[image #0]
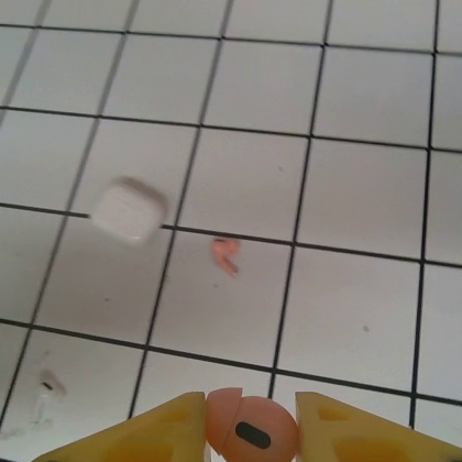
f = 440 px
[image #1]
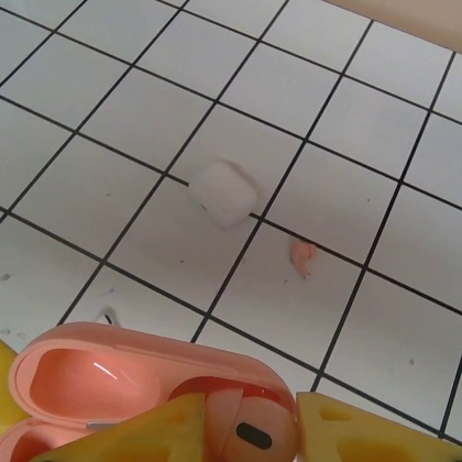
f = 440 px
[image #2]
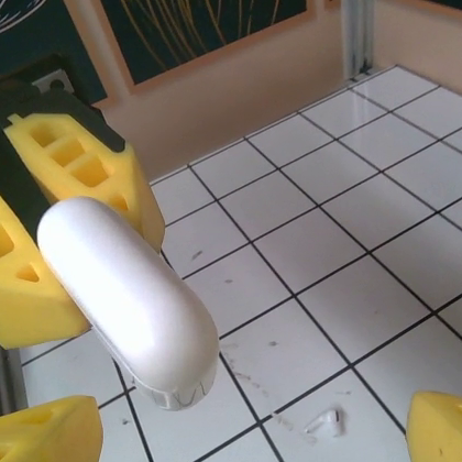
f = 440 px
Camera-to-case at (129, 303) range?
9.2 centimetres.
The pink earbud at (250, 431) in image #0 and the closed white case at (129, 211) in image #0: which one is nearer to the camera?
The pink earbud.
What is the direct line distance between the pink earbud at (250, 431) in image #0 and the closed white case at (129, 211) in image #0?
29.9 centimetres.
